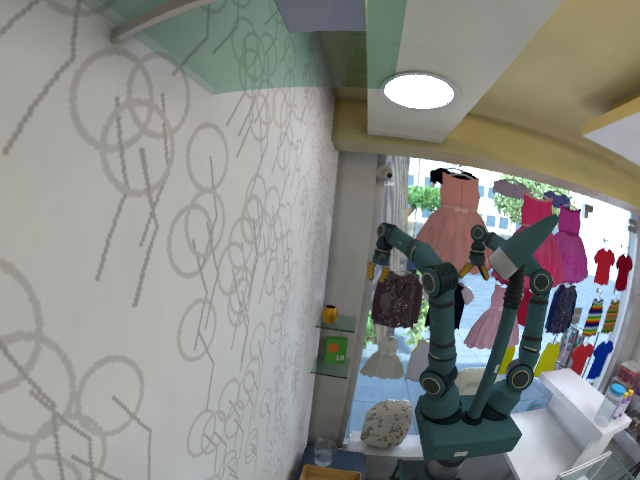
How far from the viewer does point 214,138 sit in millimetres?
275

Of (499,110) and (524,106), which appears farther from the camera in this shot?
(499,110)

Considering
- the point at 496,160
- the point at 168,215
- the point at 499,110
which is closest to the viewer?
the point at 168,215

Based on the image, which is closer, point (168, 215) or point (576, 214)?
point (168, 215)

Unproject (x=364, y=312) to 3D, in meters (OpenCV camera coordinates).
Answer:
(0.259, 0.421, 1.457)

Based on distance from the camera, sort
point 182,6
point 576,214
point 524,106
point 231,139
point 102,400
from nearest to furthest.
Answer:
point 182,6 → point 102,400 → point 231,139 → point 524,106 → point 576,214

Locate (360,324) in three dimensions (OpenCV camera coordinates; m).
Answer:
(0.239, 0.498, 1.465)

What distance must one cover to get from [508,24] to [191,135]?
55.0 cm

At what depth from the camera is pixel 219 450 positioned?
1.048ft

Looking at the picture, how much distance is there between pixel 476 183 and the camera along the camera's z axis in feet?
3.930

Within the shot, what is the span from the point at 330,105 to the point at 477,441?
139.3 cm

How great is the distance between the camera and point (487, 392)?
659 millimetres

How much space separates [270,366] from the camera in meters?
0.584

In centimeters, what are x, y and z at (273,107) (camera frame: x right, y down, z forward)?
(-8.5, -24.3, 43.0)

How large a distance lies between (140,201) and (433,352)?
0.843 m

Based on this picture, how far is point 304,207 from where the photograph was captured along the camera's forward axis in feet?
2.508

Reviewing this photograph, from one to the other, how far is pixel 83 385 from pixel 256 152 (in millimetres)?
384

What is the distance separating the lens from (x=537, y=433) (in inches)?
28.76

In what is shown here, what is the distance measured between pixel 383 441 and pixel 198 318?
1.581 m

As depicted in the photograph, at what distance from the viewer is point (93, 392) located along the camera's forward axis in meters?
0.123

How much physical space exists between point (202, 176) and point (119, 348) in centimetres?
19.8

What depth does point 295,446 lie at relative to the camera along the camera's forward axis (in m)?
1.070

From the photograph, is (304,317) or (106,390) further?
(304,317)
